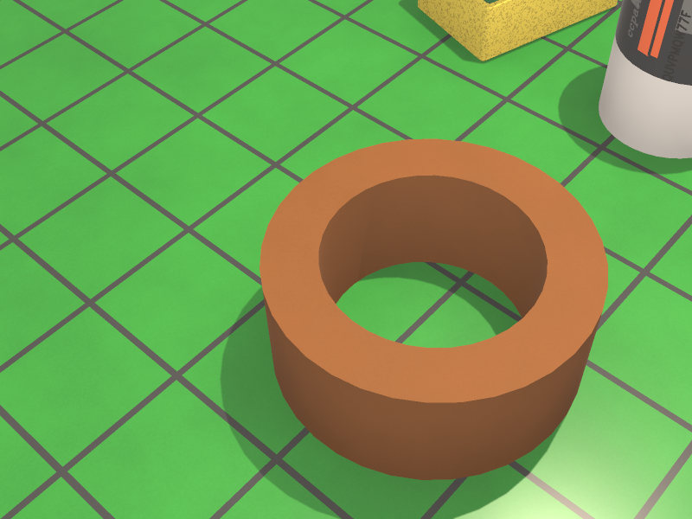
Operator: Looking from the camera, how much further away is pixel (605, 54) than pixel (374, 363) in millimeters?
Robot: 174 millimetres
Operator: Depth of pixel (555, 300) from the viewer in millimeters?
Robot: 292 millimetres
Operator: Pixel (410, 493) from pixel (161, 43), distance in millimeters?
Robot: 274 millimetres
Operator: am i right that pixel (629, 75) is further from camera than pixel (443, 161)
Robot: Yes
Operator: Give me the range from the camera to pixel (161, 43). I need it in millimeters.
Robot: 467 millimetres
